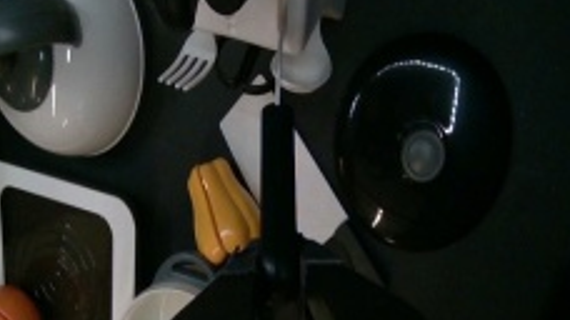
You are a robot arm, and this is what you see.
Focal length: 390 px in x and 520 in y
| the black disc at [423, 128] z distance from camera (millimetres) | 245 |
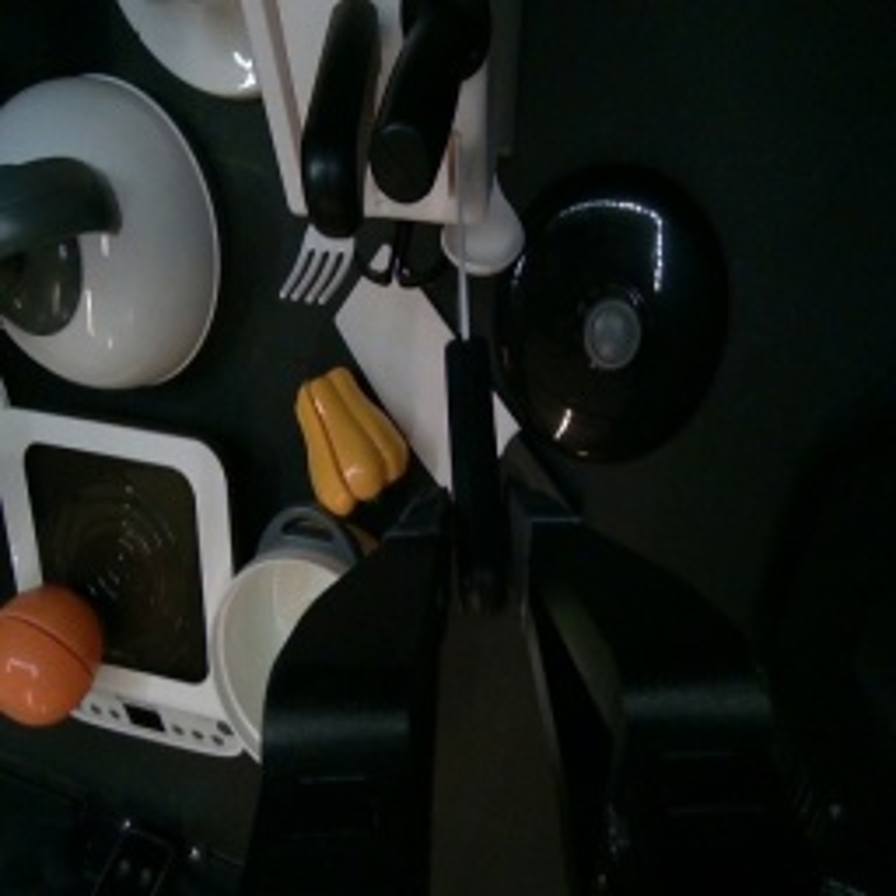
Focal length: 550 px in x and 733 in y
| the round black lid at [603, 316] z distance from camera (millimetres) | 252 |
